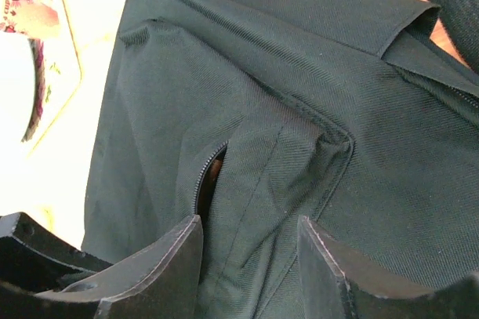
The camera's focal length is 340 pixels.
**Teleop check — nudging the hand 3 cm forward, would it still be short of the zip at (201, 175)? True or false?**
True

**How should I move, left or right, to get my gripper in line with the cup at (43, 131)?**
No cup in this image

